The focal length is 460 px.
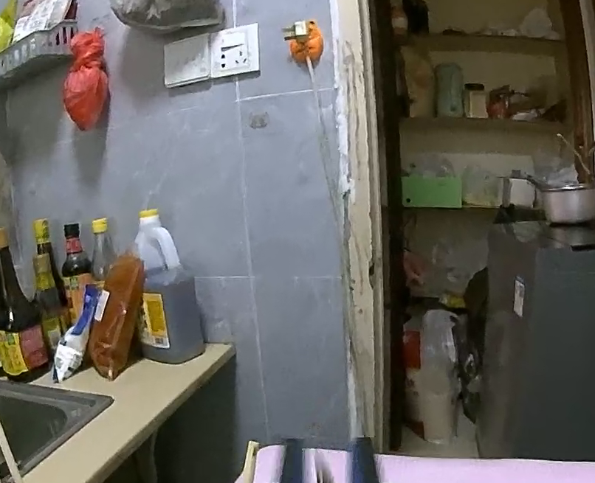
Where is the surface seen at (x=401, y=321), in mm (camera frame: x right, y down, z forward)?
(374, 282, 1576)

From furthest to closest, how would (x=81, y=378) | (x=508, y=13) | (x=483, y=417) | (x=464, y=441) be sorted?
(x=508, y=13) → (x=464, y=441) → (x=483, y=417) → (x=81, y=378)

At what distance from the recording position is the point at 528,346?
99.7 centimetres

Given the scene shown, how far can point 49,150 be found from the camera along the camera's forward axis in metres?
0.848

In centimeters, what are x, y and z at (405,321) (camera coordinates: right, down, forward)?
(39.8, 28.7, 162.0)

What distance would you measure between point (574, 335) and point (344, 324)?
2.145ft

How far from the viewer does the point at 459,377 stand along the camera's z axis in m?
1.616

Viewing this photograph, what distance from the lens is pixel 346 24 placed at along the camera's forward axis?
671 mm

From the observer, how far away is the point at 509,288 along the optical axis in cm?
118.5

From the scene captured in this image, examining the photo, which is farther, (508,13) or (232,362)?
(508,13)

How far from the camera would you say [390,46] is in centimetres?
156.3

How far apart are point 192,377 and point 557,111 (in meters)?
1.854

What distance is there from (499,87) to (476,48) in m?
0.209

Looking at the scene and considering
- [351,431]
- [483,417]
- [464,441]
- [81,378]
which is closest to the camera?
[81,378]

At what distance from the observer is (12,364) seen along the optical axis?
25.91 inches

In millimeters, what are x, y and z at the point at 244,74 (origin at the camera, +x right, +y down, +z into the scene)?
(-87, -278, 711)

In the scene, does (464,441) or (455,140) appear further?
(455,140)

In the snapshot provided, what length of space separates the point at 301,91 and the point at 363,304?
14.10 inches

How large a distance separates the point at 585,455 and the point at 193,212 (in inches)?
46.97

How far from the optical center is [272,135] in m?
0.718

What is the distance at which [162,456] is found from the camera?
2.884 ft

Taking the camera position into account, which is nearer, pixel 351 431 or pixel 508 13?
pixel 351 431

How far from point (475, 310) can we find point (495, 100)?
3.053 ft
